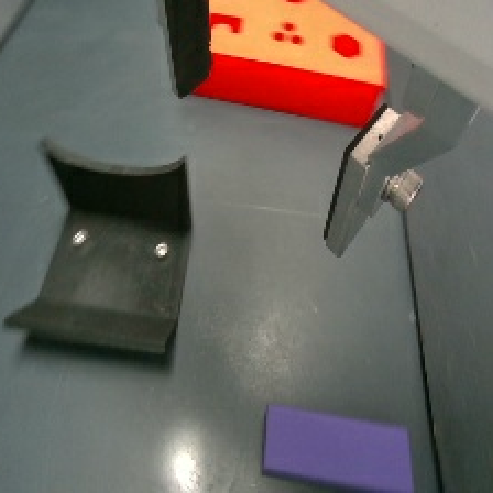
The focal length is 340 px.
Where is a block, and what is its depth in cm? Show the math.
Position in the image: (353, 454)
Edges: (264, 438), (409, 464)
Size in the image = √((409 − 264)² + (464 − 438)²) = 147 px
True size ≈ 10.0 cm
Depth = focal length × true size ÷ size in the image = 340 × 10.0 ÷ 147 = 23.1 cm
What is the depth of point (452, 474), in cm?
23.7
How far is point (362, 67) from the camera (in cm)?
37.2
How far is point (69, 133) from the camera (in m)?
0.379
